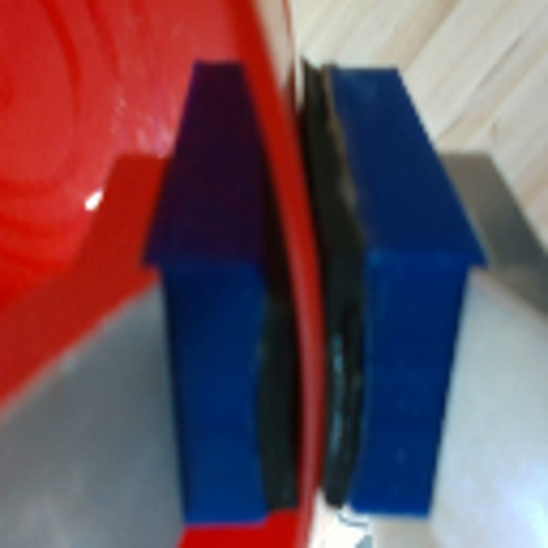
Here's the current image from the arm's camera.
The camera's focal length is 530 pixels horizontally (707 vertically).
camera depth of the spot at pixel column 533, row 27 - 58.4 centimeters
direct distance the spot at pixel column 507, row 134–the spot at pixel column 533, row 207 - 8.0 centimeters
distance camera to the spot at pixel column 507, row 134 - 61.9 centimeters
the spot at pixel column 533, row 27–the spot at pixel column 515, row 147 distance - 10.0 centimeters
